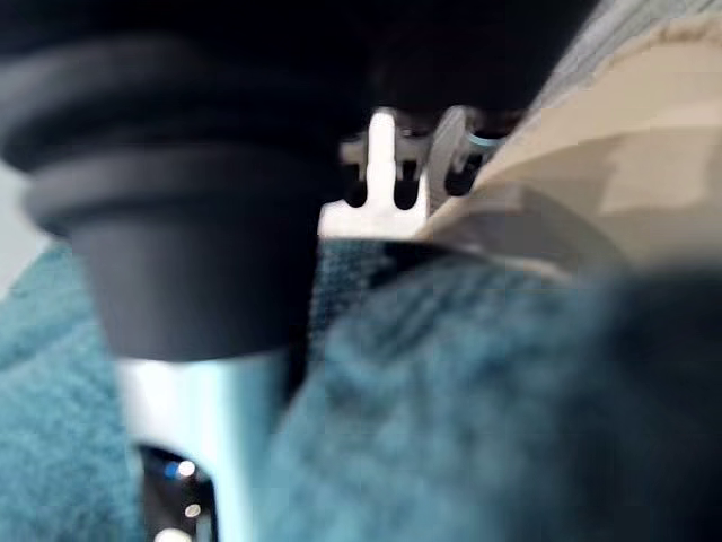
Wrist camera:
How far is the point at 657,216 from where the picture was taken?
Roughly 9.3 centimeters.

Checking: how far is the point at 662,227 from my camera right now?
Roughly 8.9 centimeters.

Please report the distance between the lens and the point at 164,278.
Roughly 6.0 centimeters.

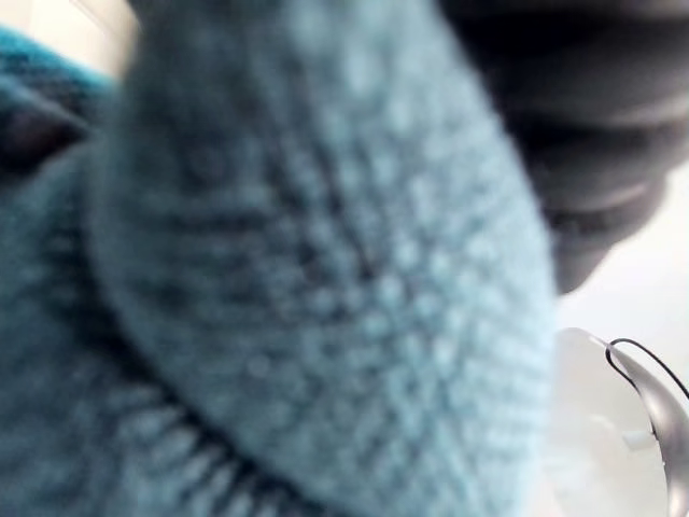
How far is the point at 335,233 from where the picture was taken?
Roughly 7.0 centimeters.

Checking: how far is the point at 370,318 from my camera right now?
Roughly 7.2 centimeters.

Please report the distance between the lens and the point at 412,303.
Roughly 7.4 centimeters.

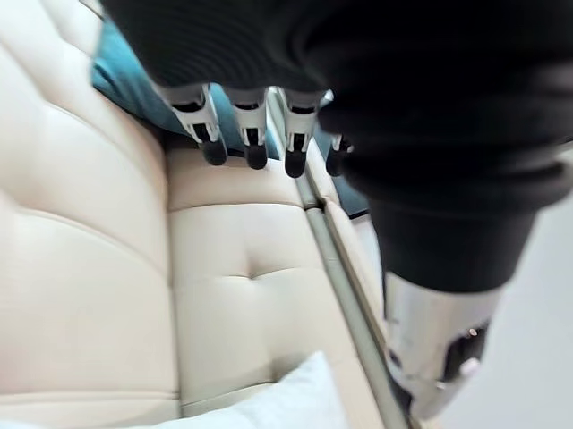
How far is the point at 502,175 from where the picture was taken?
Roughly 4.7 centimeters.

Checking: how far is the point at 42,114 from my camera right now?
Roughly 39.5 centimeters.

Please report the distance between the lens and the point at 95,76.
Roughly 52.4 centimeters.

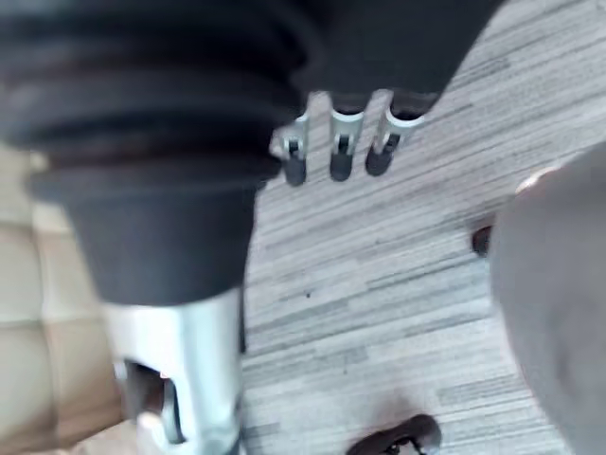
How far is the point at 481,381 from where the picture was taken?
Roughly 50.3 centimeters.

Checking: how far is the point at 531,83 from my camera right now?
Roughly 53.9 centimeters.

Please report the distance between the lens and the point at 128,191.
Roughly 6.9 centimeters.

